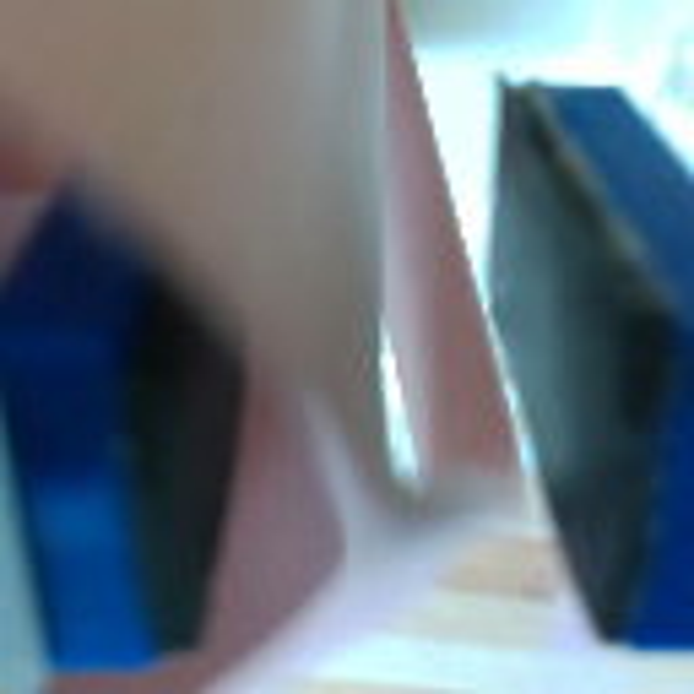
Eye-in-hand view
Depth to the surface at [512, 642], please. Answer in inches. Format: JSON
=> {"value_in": 12.2}
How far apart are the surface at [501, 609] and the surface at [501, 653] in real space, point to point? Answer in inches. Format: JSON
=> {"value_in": 1.1}
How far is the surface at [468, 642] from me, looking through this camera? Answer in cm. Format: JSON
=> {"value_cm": 31.0}
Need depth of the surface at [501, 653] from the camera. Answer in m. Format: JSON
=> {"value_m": 0.314}
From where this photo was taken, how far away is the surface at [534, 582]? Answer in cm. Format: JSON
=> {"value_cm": 28.4}
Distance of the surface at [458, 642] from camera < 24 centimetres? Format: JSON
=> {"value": false}
